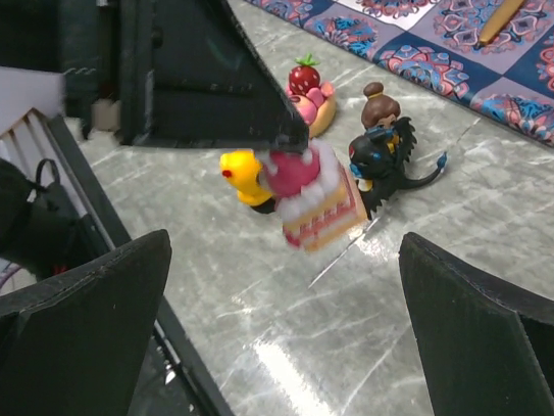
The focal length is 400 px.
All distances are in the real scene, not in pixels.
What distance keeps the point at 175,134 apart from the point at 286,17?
409 millimetres

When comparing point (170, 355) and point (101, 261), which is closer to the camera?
point (101, 261)

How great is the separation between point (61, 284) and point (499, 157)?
1.063 feet

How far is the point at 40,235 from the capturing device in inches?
16.35

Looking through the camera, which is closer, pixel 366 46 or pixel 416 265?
pixel 416 265

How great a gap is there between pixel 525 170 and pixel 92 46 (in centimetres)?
31.2

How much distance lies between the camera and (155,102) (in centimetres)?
14.3

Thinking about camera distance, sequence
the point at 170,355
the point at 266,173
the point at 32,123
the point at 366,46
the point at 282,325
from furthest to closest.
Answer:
the point at 32,123 → the point at 366,46 → the point at 170,355 → the point at 282,325 → the point at 266,173

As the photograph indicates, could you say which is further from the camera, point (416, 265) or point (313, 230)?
point (313, 230)

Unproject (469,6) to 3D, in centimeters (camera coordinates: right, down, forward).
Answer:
(19.9, -20.7, 39.4)

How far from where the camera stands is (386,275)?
311 millimetres

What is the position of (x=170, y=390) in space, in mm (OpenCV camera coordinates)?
(-87, 150, 337)

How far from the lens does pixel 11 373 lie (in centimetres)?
7.3

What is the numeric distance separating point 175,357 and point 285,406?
10.8 centimetres

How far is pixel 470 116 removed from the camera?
13.48 inches

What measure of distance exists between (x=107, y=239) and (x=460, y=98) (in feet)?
1.265

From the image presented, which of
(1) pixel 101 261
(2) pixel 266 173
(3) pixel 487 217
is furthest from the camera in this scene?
(3) pixel 487 217

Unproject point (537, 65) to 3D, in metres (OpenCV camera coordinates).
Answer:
(0.229, -0.125, 0.336)

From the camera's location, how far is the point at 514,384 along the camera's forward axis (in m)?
0.069

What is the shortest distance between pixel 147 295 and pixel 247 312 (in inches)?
8.67

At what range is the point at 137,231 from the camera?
0.438 m

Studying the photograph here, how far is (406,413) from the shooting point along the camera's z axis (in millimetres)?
266

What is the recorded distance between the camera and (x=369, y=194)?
314mm
